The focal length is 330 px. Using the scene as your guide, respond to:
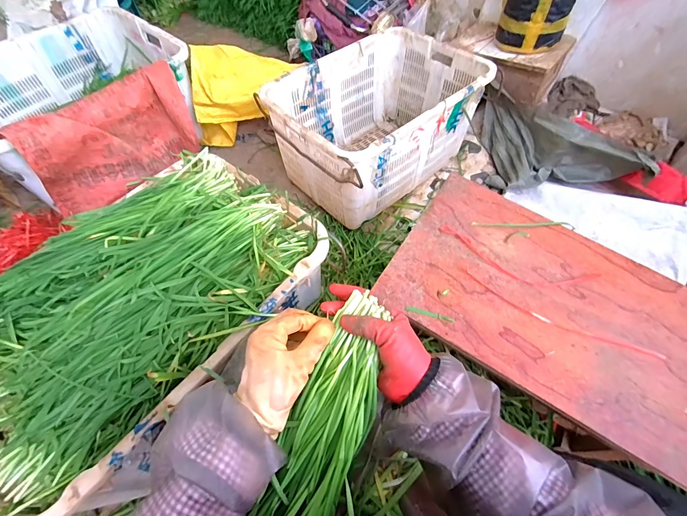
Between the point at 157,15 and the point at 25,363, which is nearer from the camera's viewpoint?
the point at 25,363

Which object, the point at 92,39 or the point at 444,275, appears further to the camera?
the point at 92,39

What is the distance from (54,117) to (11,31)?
0.594 meters

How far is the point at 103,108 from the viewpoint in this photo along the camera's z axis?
0.973 m

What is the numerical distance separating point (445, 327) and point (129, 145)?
1086 mm

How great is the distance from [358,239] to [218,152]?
73.2 centimetres

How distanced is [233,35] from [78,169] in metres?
1.434

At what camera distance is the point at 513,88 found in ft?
4.679

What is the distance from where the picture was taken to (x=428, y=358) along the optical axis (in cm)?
36.3

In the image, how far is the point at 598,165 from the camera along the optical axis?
50.28 inches

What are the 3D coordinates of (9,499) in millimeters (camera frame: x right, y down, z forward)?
(-466, 337, 459)

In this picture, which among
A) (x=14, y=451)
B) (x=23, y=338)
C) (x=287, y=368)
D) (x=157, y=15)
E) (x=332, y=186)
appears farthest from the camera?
(x=157, y=15)

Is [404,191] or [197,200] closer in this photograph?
[197,200]

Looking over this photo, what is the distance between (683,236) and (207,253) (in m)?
1.414

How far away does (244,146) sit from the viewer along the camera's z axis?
1440 millimetres

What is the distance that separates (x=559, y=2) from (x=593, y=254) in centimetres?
109.0

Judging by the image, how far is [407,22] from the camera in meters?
1.616

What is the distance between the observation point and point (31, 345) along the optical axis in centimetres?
54.4

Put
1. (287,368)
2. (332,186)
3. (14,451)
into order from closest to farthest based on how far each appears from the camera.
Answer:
(287,368), (14,451), (332,186)

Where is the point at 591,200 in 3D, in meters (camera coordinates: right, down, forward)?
(0.878, -0.203, 1.202)

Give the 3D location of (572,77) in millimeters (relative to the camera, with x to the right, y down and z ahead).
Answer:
(1174, -926, 1733)

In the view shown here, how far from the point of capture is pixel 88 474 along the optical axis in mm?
472

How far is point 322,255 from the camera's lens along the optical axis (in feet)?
2.253
